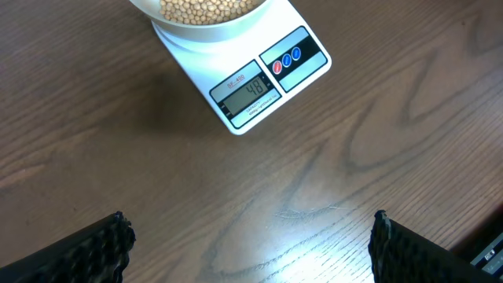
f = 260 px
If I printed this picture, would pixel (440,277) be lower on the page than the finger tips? Yes
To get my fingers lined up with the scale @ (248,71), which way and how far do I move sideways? Left by 0.6 cm
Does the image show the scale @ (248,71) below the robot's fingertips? No
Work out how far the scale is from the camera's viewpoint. 29.8 cm
